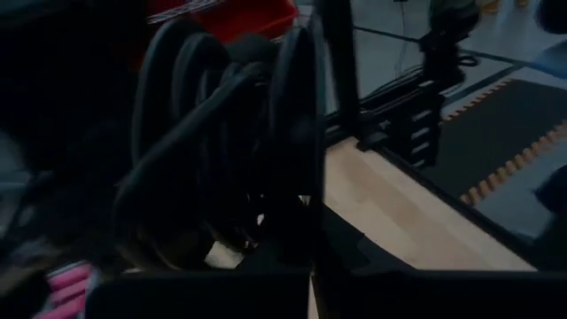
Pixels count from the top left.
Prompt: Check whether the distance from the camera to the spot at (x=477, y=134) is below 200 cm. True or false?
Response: True.

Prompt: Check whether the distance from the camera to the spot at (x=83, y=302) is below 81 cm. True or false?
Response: True.

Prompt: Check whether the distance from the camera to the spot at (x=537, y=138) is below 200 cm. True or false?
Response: True.

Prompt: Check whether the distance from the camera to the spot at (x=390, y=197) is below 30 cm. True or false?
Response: False.

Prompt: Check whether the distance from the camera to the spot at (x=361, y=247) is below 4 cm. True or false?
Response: False.

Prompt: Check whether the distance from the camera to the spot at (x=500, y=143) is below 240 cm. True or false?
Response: True.

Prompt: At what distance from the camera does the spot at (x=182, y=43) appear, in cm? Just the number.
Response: 9.8

